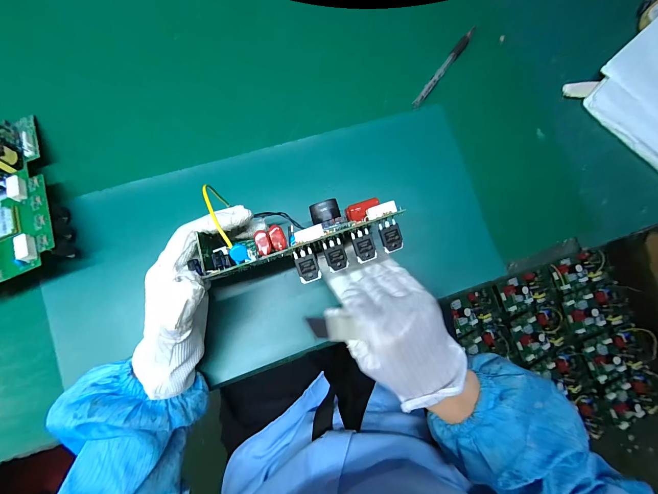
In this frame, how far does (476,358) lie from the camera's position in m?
0.306

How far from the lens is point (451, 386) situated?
250 mm

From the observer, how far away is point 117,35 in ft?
1.575

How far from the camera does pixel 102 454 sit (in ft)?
0.807

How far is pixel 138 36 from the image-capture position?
492mm

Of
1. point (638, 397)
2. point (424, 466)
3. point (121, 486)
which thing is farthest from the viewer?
point (638, 397)

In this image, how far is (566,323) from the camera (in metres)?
0.804

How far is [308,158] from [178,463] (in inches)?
13.63

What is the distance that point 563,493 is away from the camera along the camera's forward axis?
24.8 cm

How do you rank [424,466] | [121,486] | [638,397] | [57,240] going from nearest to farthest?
[121,486] < [57,240] < [424,466] < [638,397]

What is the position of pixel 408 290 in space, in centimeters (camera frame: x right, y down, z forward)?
(7.3, 4.0, 27.0)

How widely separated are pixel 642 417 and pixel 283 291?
1.058 meters

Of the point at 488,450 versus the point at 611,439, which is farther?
the point at 611,439

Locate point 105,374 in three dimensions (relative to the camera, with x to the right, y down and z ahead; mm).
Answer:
(-193, 109, 256)

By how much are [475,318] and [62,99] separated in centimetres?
97.0

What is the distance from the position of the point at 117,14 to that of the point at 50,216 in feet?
1.298

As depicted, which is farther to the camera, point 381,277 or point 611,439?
point 611,439

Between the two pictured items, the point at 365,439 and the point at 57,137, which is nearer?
the point at 365,439

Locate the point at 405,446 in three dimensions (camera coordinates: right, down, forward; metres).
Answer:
(0.086, 0.224, 0.333)

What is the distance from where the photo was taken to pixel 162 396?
0.241m

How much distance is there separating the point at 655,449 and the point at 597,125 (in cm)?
94.4

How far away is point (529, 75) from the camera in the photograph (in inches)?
14.66

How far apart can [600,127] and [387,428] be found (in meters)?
0.456
